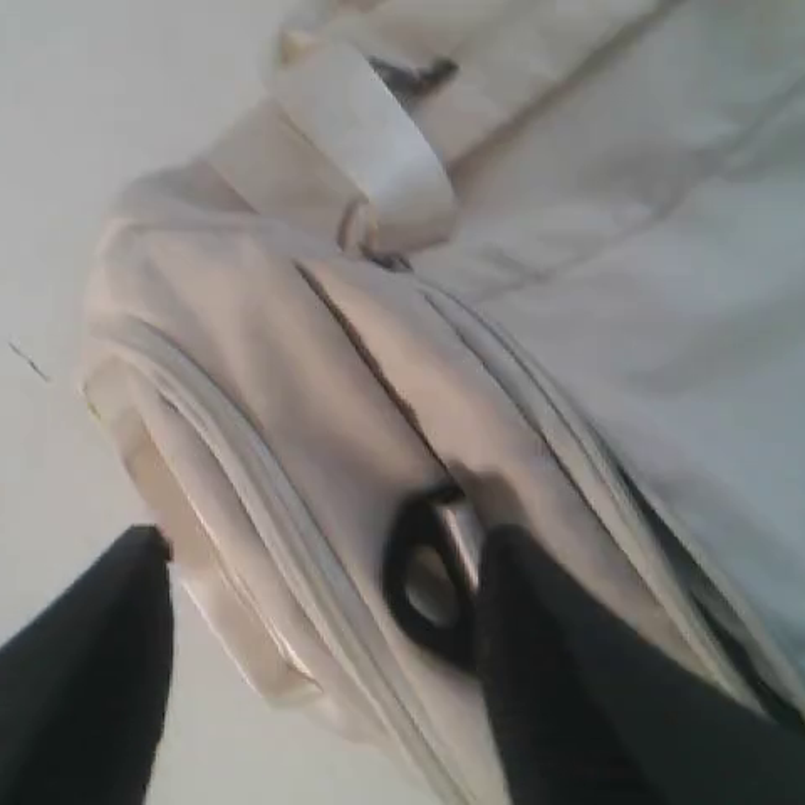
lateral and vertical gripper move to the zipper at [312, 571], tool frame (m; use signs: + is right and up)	[-0.002, -0.046]
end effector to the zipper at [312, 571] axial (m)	0.070
